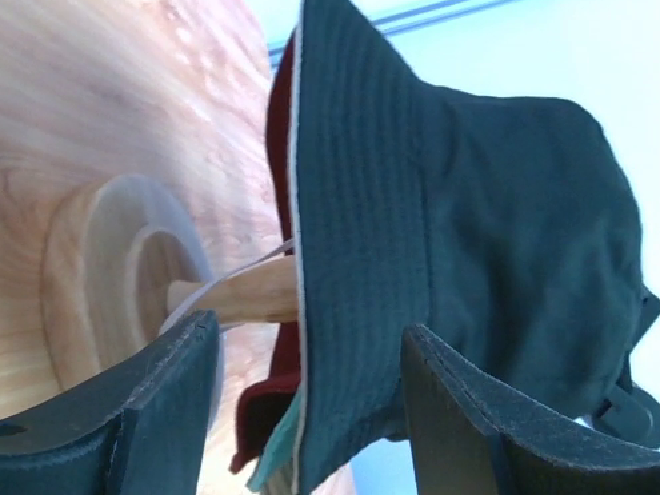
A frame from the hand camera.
(1) How much more remote from the camera is point column 654, row 140 than point column 188, row 359? Measure in inches.
Solution: By about 28.2 inches.
(2) What's the depth to point column 250, row 74? Measure in inches.
Solution: That's 27.7 inches.
(3) Need depth of point column 260, row 428 from the camera. Measure in inches.
Solution: Somewhere near 8.4 inches.
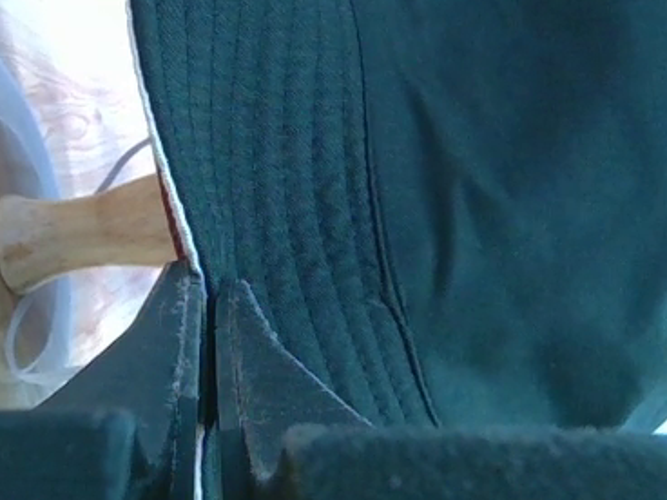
(4) What's the depth to point column 522, row 412? Measure in inches.
Solution: That's 7.8 inches.
(5) Need depth of point column 249, row 26 from the camera. Measure in inches.
Solution: Somewhere near 6.6 inches.
